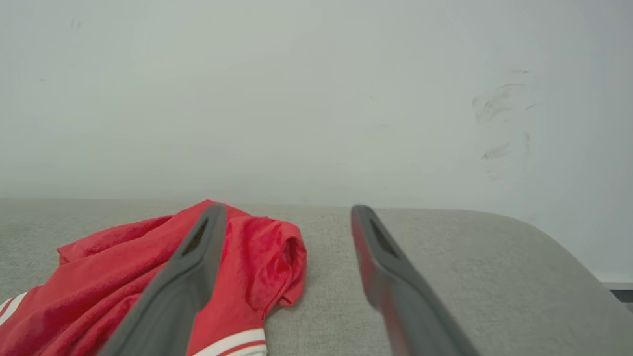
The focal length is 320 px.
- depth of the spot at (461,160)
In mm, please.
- 617 millimetres
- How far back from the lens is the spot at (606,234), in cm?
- 68.7 centimetres
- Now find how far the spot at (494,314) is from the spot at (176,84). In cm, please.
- 56.9 centimetres
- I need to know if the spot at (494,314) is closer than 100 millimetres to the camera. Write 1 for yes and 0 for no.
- 0
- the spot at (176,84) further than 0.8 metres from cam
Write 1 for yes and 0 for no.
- 0
